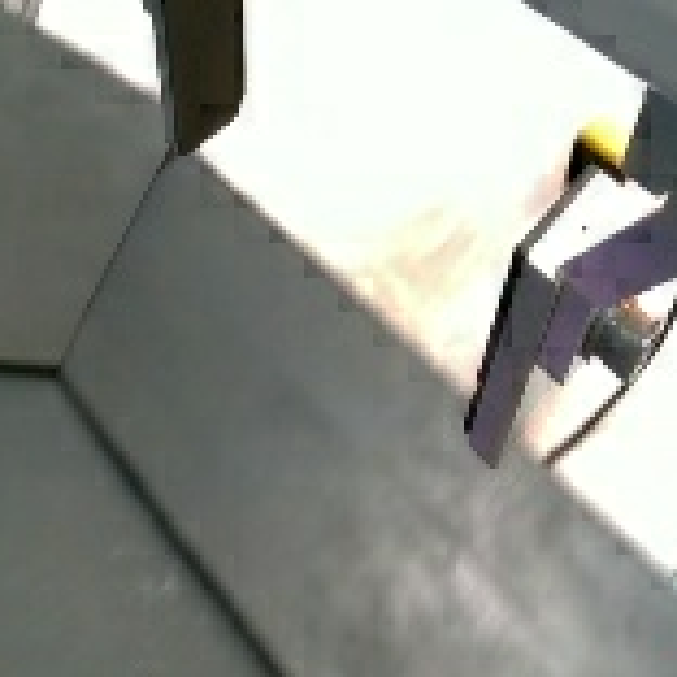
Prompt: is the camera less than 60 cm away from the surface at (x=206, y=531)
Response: yes

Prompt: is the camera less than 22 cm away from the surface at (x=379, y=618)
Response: no

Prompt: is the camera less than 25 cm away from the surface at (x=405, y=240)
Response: no

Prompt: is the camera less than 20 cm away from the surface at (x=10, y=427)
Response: no

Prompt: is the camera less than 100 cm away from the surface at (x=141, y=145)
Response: yes

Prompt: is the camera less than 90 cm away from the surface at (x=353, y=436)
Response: yes

